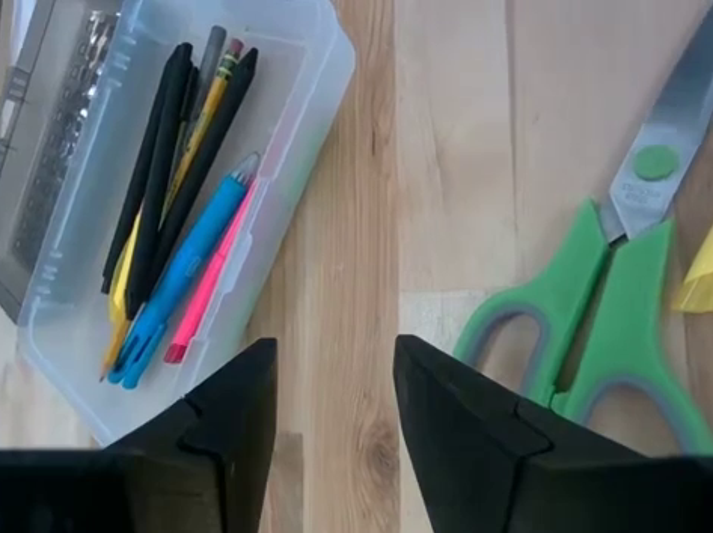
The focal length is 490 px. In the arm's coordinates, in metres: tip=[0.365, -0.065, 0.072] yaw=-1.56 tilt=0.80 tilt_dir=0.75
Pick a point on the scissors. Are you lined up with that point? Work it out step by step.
Scissors: pixel (624, 359)
Where the gripper would land if it went straight down: (453, 367)
Gap right in the image ~ 0.053 m
Gap up in the image ~ 0.001 m
Image right, in the arm's axes = (cos(yaw), sin(yaw)) = (cos(-1.56), sin(-1.56)) = (0.011, -1.000)
Image up, in the arm's axes = (-sin(yaw), cos(yaw)) = (1.000, 0.011)
Move = gap right * image right + gap up * image up = 0.053 * (0.011, -1.000) + 0.001 * (1.000, 0.011) = (0.002, -0.053) m
Target = tip + move = (0.365, -0.065) + (0.002, -0.053) = (0.367, -0.118) m
Length of the move = sqrt(0.002**2 + (-0.053)**2) = 0.053 m
Lined up (within 0.02 m)? 0.053 >= 0.02, so no
